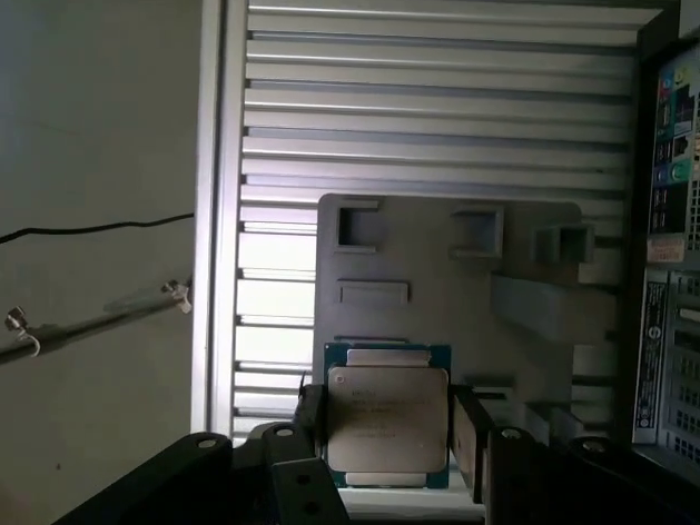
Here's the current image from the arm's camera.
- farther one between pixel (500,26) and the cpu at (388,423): pixel (500,26)
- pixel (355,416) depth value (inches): 6.1
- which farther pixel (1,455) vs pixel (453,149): pixel (1,455)
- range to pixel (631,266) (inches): 13.9
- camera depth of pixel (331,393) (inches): 6.1
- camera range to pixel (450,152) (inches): 14.4
